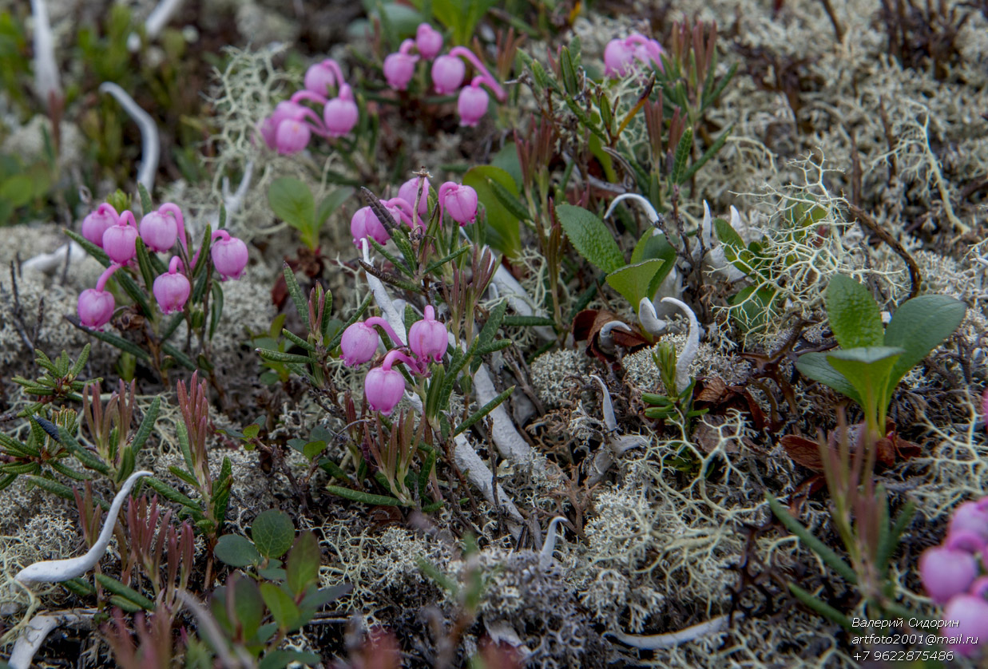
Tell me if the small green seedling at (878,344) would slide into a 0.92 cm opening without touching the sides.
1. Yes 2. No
2. No
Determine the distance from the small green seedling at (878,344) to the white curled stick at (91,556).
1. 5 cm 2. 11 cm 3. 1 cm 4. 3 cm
2. 11 cm
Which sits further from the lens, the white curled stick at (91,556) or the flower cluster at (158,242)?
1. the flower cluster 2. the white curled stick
1. the flower cluster
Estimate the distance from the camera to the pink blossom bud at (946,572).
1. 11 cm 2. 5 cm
1. 11 cm
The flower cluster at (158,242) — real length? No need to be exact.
3 cm.
